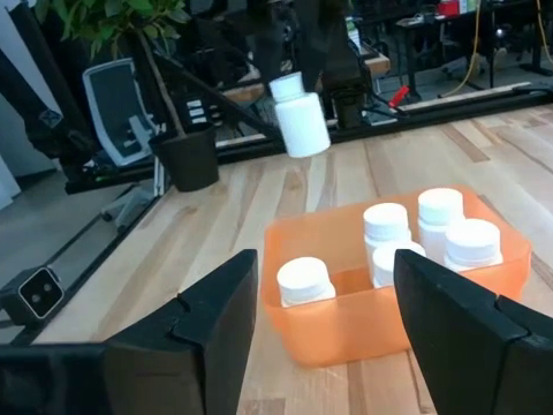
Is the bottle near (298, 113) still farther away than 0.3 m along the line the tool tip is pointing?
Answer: No.
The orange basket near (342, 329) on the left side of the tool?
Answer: No.
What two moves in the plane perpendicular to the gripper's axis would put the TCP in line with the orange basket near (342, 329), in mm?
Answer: 18 mm to the right, 111 mm down.
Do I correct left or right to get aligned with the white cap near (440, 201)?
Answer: Right.
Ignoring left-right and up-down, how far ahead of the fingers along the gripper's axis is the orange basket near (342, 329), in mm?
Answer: 113 mm.
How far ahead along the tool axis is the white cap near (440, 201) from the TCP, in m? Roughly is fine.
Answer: 0.17 m.
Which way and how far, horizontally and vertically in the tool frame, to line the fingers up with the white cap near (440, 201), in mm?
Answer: 94 mm to the right, 38 mm down.
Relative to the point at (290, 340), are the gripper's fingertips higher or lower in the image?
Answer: Higher.
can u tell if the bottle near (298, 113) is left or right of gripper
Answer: Left.
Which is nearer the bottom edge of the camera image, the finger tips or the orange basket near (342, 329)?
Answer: The orange basket near (342, 329).
